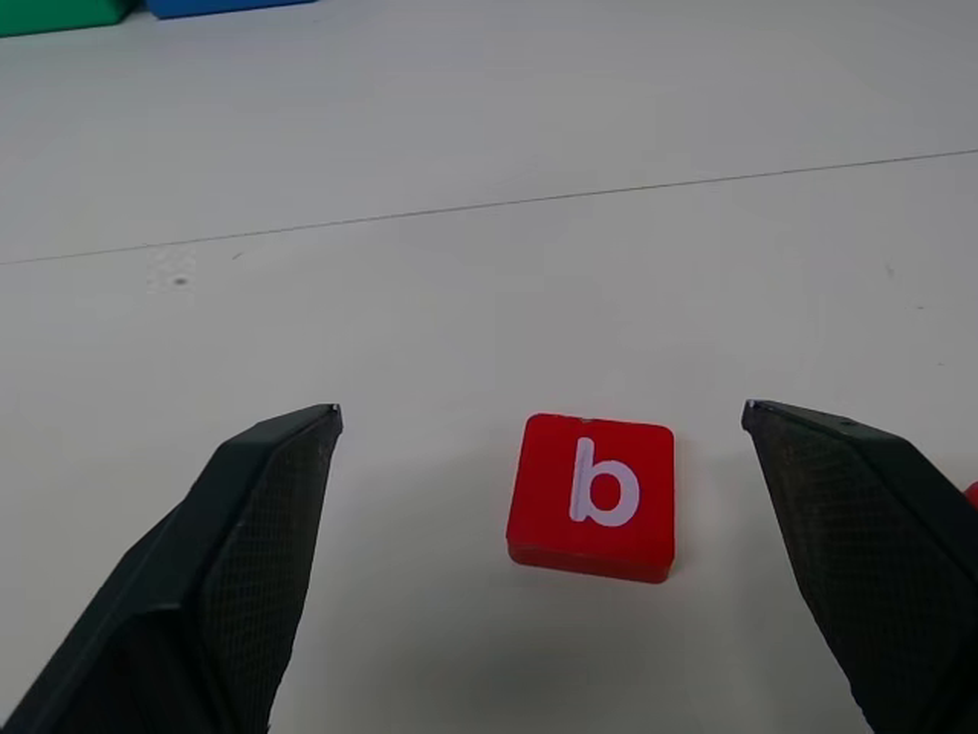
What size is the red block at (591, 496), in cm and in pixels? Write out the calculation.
Actual size: about 3.1 cm
Endpoints: (516, 488), (672, 505)
Size in pixels = sqrt((672 - 516)^2 + (505 - 488)^2) = 157 px
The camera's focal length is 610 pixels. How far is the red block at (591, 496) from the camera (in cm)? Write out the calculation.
Distance = focal length * actual size / size in pixels = 610 * 3.1 / 157 = 12.0 cm
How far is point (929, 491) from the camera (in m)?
0.067
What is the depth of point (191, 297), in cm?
19.6
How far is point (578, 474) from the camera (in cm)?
12.6
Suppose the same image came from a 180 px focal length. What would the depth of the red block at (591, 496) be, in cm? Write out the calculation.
Distance = focal length * actual size / size in pixels = 180 * 3.1 / 157 = 3.6 cm
